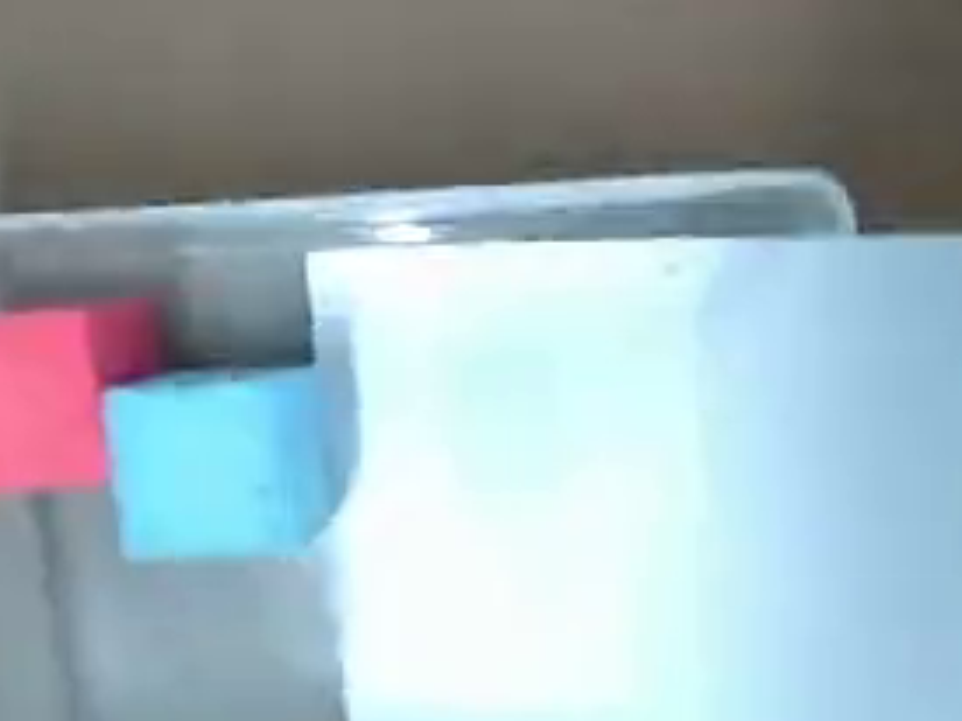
- the blue block located at (225, 456) width estimate: 71 mm
- the blue block located at (225, 456) depth (from camera): 457 mm
- depth of the red block located at (33, 390): 454 mm
